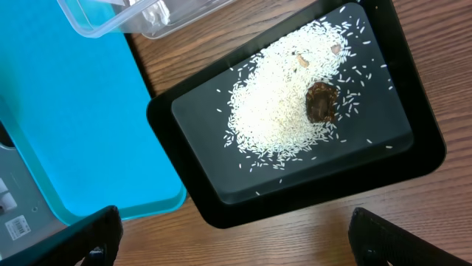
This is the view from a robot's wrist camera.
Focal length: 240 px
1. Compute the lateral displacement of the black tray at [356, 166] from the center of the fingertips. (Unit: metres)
0.139m right
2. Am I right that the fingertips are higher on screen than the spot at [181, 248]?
yes
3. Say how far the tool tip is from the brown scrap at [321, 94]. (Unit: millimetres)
189mm
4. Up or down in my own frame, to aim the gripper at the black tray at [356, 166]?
down
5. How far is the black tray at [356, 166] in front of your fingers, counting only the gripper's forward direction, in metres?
0.161m
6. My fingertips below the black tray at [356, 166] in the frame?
yes
